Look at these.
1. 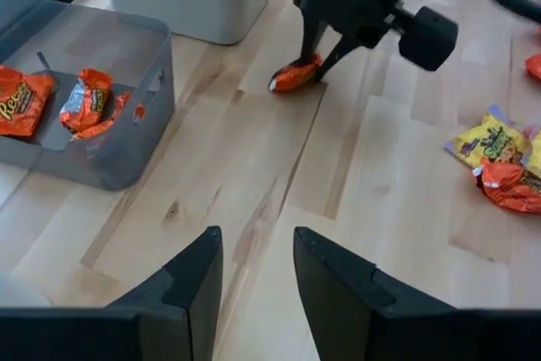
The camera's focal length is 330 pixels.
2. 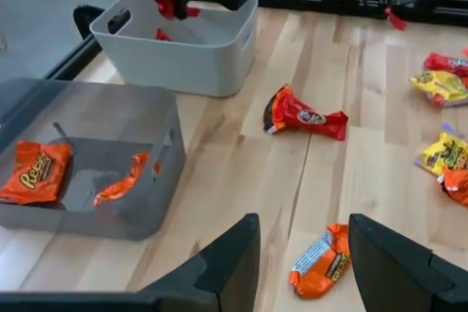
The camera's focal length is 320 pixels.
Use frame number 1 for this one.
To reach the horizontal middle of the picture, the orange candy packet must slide left.
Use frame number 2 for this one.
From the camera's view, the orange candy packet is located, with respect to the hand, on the right.
